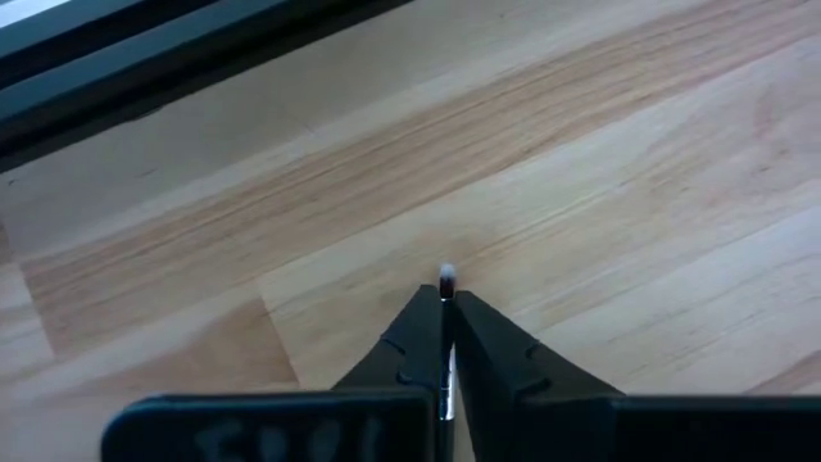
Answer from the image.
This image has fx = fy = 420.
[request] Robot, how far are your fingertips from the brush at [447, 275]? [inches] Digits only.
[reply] 0.5
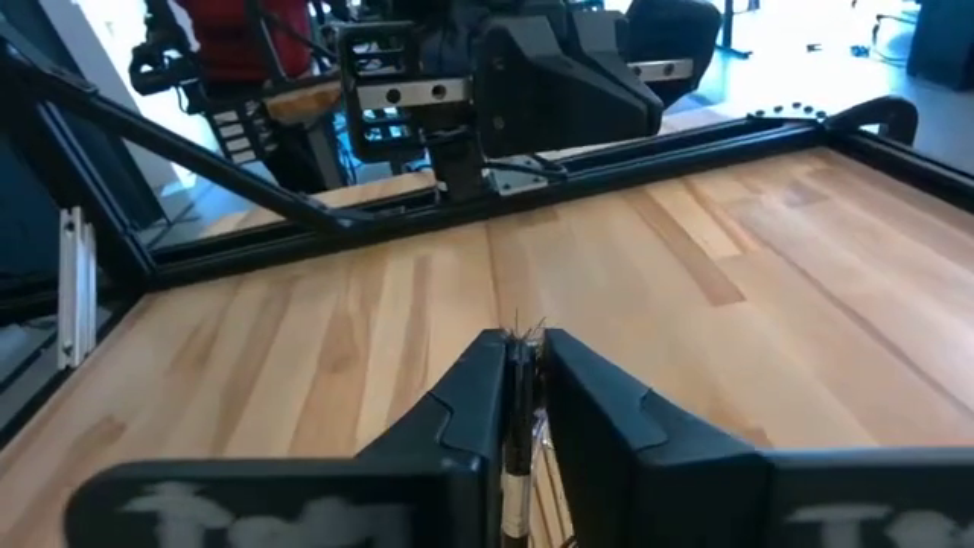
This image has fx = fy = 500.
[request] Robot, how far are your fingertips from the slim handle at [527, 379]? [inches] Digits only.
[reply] 0.5
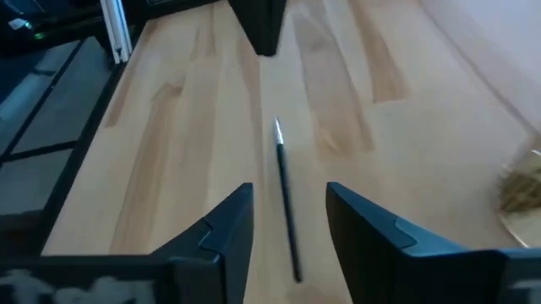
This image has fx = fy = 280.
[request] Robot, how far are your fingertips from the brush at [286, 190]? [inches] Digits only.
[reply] 3.7
